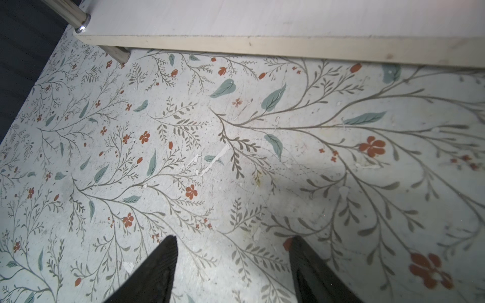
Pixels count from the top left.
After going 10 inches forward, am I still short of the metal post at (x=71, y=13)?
nope
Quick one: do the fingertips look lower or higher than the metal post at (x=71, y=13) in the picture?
lower
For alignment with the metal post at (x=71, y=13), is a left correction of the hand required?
yep
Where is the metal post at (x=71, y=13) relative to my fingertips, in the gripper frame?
left 8.3 inches, up 5.4 inches, forward 8.5 inches
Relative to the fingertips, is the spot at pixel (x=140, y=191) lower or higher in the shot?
higher
